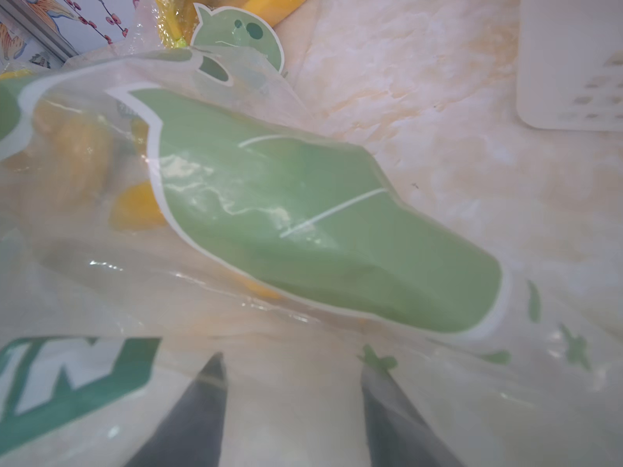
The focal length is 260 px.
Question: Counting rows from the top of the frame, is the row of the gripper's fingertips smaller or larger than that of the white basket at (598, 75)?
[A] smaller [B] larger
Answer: [B]

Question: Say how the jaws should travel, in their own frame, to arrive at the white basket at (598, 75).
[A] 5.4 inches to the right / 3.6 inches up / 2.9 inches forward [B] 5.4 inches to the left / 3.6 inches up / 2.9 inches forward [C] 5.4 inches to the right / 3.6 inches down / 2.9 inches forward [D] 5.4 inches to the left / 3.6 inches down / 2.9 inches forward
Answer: [A]

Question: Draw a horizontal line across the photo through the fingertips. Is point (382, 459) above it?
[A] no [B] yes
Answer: [A]

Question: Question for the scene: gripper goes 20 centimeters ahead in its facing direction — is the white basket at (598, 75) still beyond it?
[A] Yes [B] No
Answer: [B]

